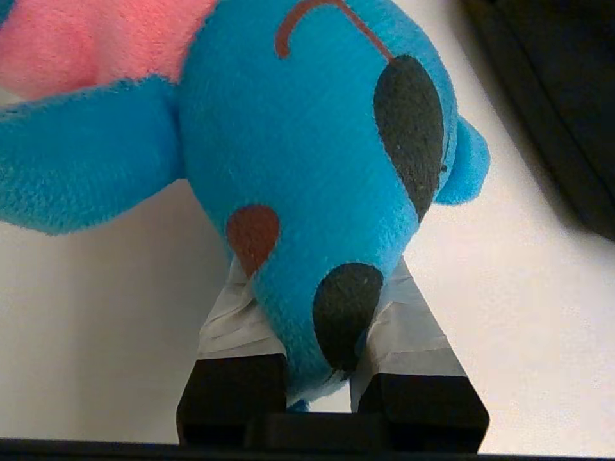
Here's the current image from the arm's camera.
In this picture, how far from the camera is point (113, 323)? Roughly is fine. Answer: 19 cm
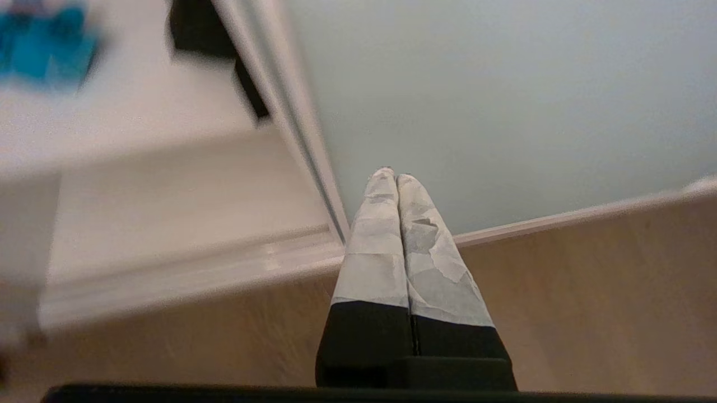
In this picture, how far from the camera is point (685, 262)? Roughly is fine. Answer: 95 cm
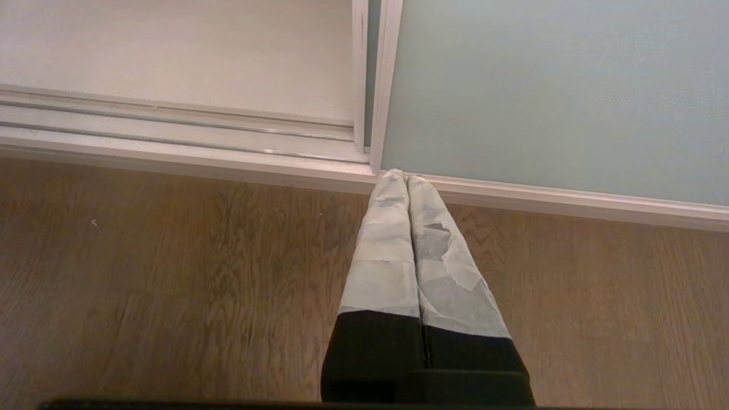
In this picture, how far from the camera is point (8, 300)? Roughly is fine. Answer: 66 cm
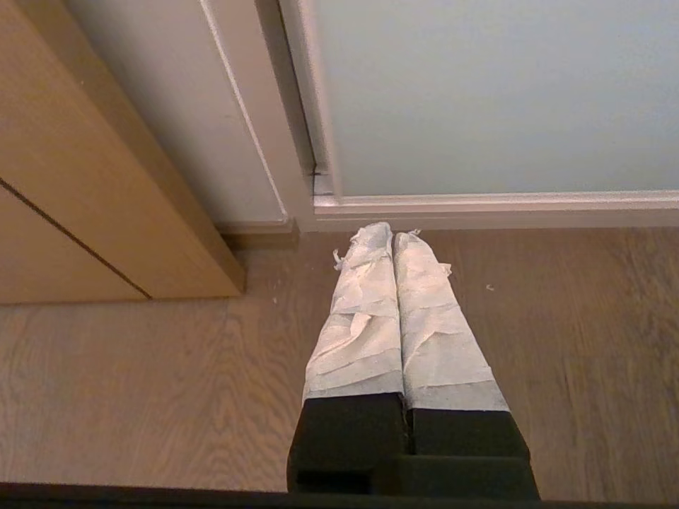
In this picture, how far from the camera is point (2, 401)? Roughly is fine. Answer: 75 cm
